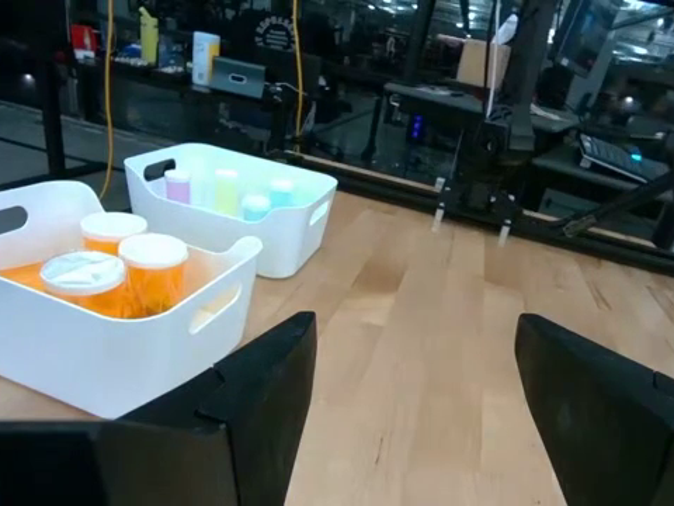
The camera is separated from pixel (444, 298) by 49.1 cm.
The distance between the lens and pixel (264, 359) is 8.1 cm.
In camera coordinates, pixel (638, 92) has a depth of 235.6 cm.
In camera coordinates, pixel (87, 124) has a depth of 341.5 cm.
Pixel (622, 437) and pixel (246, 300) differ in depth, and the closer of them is pixel (622, 437).
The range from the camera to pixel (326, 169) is 79.8 cm.
